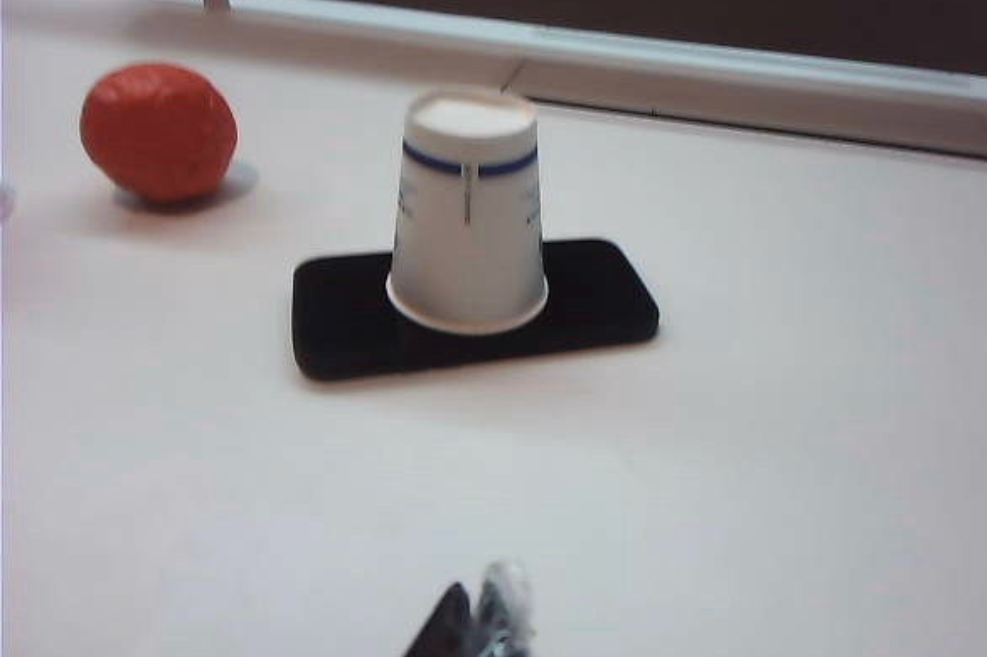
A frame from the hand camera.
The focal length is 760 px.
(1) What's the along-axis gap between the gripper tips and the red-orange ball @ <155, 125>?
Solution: About 31 centimeters
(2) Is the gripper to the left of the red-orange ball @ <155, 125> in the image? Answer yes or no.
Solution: No
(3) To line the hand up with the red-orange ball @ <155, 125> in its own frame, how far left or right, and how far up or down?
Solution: 20 centimeters left, 5 centimeters down
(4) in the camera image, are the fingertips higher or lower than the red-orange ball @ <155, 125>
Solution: Lower
